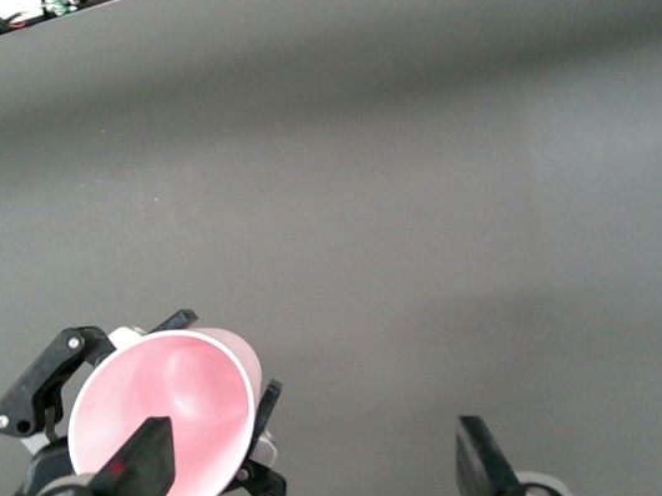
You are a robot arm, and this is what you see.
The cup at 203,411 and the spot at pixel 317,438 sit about 14.7 inches from each other.
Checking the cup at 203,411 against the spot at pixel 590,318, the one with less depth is the cup at 203,411.
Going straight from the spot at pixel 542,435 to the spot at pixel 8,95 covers 31.2 inches.
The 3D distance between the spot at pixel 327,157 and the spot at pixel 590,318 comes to 13.9 inches.
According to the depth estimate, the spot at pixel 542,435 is 22.0 inches from the camera.
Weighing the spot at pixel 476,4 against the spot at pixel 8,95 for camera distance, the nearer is the spot at pixel 476,4.
